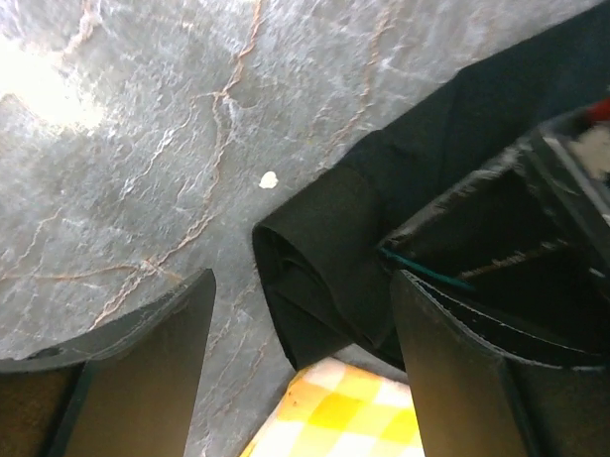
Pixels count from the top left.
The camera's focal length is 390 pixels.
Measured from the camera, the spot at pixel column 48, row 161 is 124 mm away.
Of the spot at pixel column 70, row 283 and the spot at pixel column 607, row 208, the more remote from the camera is the spot at pixel column 70, row 283.
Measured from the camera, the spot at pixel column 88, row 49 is 118 mm away.
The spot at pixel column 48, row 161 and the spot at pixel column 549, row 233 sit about 151 mm from each other.
